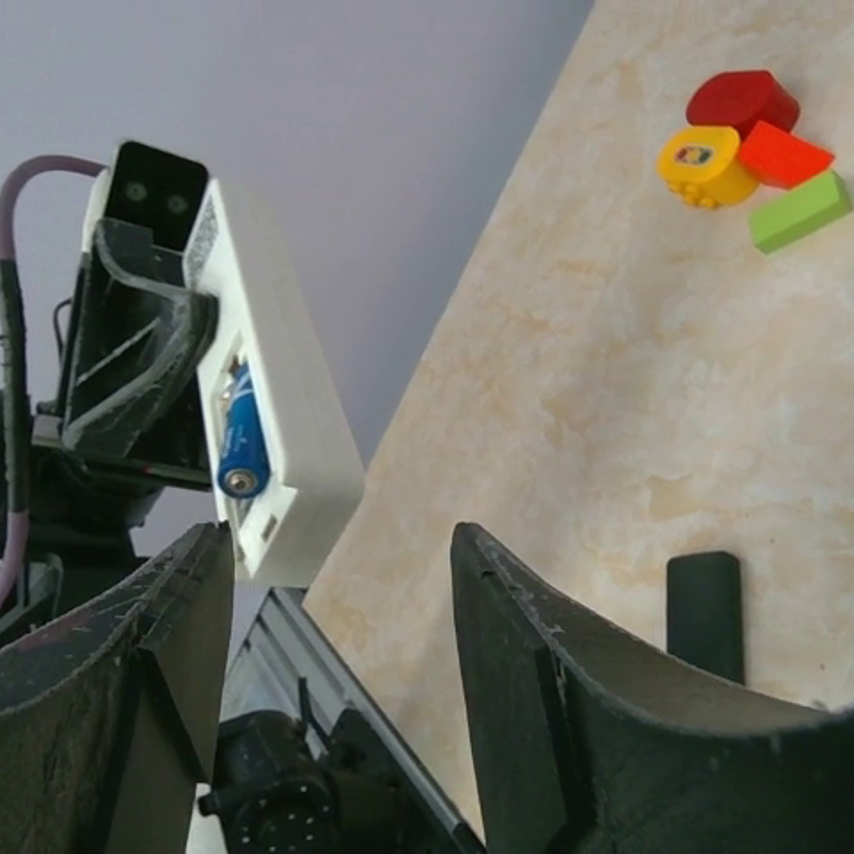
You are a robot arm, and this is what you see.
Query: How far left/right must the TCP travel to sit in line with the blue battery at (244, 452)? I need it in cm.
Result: Left 2.0cm.
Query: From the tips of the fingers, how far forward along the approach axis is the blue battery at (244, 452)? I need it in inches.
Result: 0.9in.
